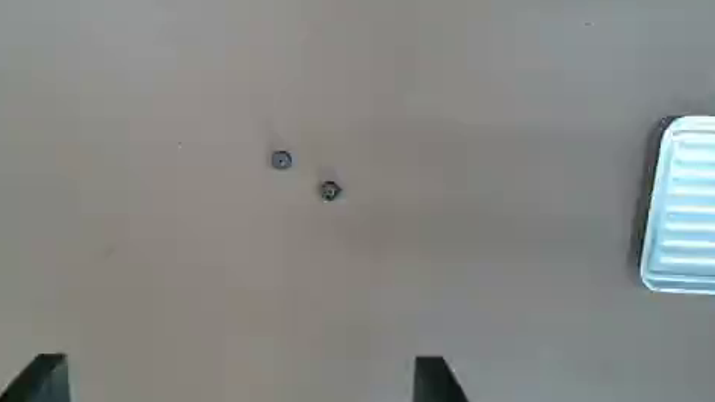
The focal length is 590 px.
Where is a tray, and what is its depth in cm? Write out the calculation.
Pixel: (705, 204)
Endpoints: (694, 117), (694, 293)
Size in pixels = 293 − 117 = 176 px
Real size ≈ 20.0 cm
Distance = focal length × real size / size in pixels = 590 × 20.0 / 176 = 67.0 cm
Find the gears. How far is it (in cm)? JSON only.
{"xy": [281, 160], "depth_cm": 64.6}
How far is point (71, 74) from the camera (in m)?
0.633
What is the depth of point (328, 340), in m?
0.686
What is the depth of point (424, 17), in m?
0.615
